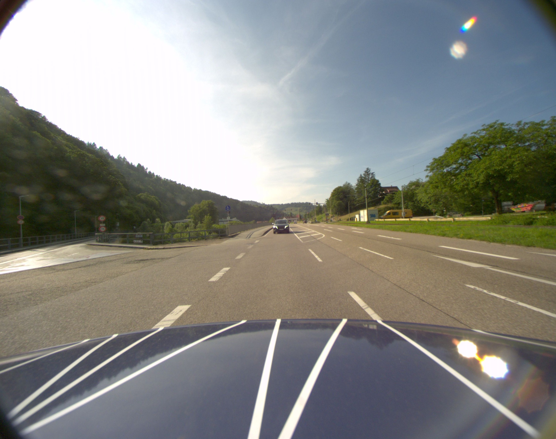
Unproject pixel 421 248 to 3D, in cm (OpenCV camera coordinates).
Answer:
(598, 111, 819)

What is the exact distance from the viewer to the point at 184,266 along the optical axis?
25.7 feet

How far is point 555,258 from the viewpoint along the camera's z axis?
18.8 ft

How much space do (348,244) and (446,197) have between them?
55.7 metres

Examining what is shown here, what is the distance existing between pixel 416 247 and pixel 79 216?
294 ft

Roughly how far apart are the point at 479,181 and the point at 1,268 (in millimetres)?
41950

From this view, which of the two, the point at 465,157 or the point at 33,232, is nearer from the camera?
the point at 465,157

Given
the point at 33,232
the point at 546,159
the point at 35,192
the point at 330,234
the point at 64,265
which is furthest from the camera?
the point at 35,192

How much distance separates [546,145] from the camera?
67.1ft

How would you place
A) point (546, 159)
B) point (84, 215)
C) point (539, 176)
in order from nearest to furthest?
1. point (546, 159)
2. point (539, 176)
3. point (84, 215)

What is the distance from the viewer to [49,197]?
2164 inches

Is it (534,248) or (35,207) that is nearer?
(534,248)

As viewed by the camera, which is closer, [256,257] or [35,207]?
[256,257]

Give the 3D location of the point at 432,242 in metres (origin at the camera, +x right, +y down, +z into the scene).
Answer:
(7.42, 1.00, 9.44)

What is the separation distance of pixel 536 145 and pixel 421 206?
207ft

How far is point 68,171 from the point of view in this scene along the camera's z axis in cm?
6151

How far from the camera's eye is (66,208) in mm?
57988

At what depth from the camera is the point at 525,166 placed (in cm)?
1936

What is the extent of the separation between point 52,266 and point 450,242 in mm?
19313

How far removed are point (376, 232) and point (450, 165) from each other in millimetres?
23463

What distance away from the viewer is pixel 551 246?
278 inches

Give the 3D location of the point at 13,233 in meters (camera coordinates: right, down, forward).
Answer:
(-59.04, 2.59, 43.41)

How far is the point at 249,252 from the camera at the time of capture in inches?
415
